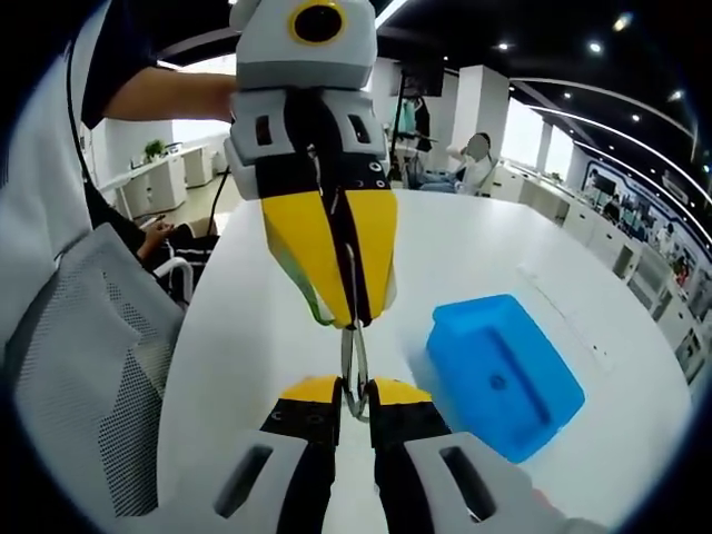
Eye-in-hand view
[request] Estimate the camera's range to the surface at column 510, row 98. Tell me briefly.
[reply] 2.94 meters or so.
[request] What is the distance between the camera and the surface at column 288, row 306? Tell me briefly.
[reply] Roughly 0.28 meters from the viewpoint.
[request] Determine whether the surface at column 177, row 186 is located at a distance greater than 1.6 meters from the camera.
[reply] Yes.
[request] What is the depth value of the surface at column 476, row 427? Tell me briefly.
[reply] 0.15 meters, roughly.
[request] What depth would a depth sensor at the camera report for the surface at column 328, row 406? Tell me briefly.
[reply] 0.08 meters.
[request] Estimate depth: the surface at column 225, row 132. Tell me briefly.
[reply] 3.05 meters, roughly.
